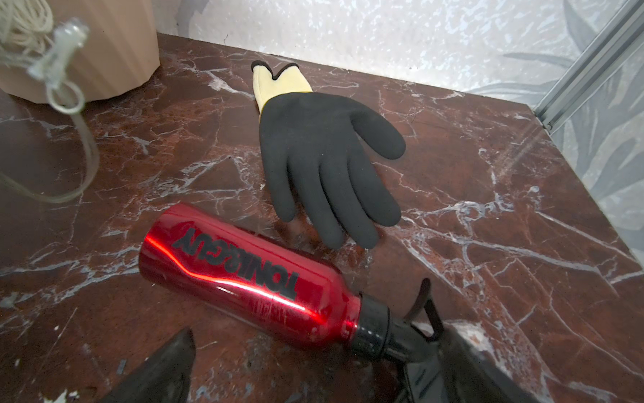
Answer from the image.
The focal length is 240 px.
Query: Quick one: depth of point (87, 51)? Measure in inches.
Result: Around 8 inches.
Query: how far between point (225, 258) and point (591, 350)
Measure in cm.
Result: The distance is about 25 centimetres.
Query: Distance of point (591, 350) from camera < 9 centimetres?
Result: no
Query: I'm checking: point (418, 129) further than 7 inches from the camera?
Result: yes
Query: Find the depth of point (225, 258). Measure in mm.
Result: I'd estimate 127 millimetres.
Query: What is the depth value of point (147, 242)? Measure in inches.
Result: It's about 5 inches away.
